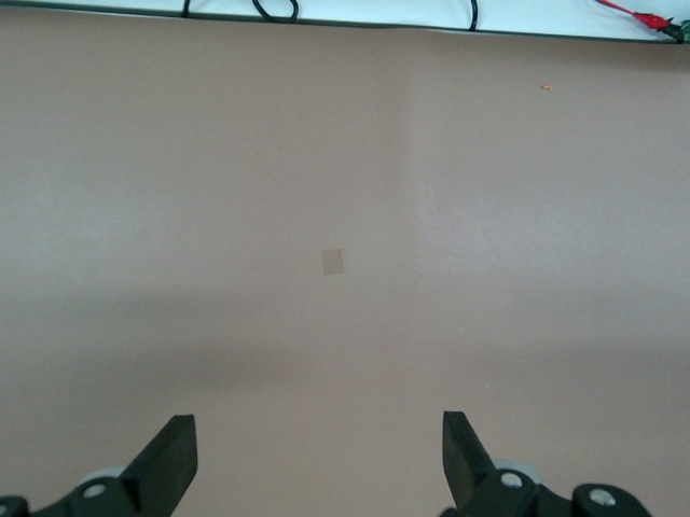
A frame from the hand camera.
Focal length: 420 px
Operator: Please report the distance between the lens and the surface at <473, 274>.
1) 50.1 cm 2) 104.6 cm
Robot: 1)
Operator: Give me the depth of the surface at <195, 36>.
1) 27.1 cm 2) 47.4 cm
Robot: 2)
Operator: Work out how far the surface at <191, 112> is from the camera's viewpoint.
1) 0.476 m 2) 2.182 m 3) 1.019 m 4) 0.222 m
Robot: 1)
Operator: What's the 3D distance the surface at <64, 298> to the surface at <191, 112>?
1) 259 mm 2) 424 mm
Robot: 1)
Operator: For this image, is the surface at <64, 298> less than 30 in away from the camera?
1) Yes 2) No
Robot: 1)
